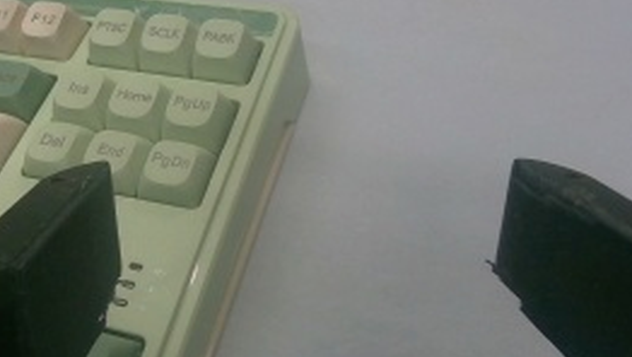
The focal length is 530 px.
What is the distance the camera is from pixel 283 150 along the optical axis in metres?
0.186

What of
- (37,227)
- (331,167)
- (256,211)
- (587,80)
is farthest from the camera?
(587,80)

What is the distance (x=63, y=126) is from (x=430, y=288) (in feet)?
0.391

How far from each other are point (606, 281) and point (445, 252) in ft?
0.289

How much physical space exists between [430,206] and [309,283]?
1.88 inches

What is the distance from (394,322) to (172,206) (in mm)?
71

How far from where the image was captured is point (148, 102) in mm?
152

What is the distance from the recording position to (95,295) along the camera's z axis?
85mm

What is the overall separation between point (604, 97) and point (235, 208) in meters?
0.144

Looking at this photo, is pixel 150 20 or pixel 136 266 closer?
pixel 136 266

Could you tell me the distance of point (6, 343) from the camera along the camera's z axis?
64mm

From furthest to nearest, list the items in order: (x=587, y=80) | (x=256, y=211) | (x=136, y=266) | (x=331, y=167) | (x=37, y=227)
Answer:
(x=587, y=80), (x=331, y=167), (x=256, y=211), (x=136, y=266), (x=37, y=227)

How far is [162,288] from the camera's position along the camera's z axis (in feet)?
0.422

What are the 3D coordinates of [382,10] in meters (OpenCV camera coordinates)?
(0.028, -0.073, 0.234)

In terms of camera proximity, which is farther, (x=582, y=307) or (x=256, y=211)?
(x=256, y=211)

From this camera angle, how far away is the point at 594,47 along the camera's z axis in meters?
0.217

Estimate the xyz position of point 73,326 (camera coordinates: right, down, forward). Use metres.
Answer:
(-0.037, 0.023, 0.077)

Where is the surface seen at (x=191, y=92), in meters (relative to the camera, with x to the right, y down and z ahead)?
(-0.037, -0.025, 0.154)

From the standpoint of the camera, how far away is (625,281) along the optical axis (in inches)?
2.93

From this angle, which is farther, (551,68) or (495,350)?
(551,68)

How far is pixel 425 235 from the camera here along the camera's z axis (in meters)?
0.169

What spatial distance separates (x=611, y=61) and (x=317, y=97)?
0.372 ft

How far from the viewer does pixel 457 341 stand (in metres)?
0.149
